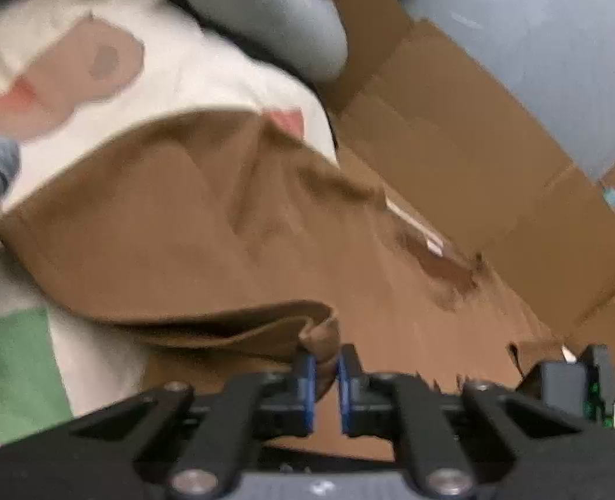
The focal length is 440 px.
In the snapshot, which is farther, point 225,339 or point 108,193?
point 108,193

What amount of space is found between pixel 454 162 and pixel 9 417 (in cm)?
58.8

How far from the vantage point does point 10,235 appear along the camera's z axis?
0.16 metres

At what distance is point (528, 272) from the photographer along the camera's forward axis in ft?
1.95

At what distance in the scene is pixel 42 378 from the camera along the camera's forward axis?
14.7cm

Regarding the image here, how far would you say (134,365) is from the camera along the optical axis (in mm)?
181

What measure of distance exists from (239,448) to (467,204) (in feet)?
1.94

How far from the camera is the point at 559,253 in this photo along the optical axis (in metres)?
0.57

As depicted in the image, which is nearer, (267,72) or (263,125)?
(263,125)

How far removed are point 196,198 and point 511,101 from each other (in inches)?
18.55

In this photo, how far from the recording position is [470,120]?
1.793 feet

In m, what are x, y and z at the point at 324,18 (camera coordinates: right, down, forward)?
(0.017, -0.251, 0.417)

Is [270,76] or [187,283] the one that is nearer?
[187,283]

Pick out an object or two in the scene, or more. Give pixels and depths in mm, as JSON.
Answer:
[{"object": "cream sheet", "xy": [187, 63], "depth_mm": 305}, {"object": "brown shirt", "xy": [209, 219], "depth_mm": 245}]

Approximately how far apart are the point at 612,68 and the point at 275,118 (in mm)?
512

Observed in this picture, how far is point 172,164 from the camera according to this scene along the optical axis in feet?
0.82

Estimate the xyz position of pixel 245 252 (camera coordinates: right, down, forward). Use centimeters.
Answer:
(-3.7, 0.2, 25.2)

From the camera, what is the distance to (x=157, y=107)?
0.915 ft
